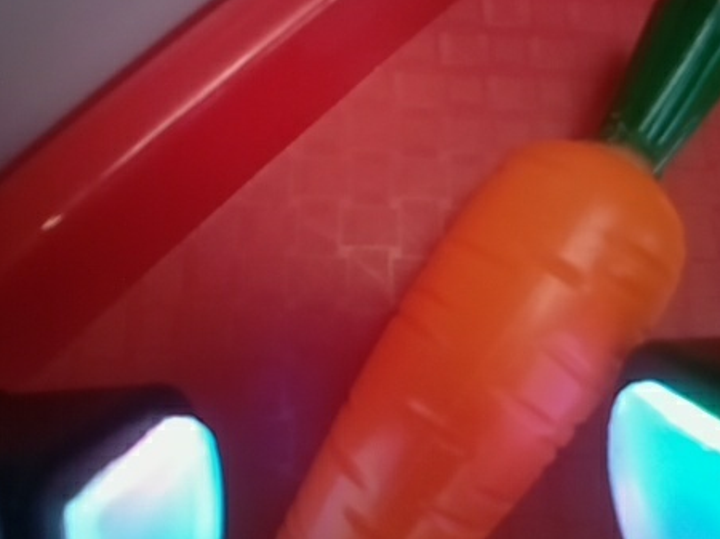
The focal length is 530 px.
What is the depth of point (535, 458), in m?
0.064
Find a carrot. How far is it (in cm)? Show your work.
Position in the image: (554, 271)
Edge pixels: (442, 241), (618, 366)
Size in pixels = √((618 - 442)² + (366 - 241)²) = 216 px
Actual size ≈ 2.8 cm
Depth = focal length × actual size / size in pixels = 530 × 2.8 / 216 = 6.9 cm
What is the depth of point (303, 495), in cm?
6.8
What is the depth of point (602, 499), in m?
0.085
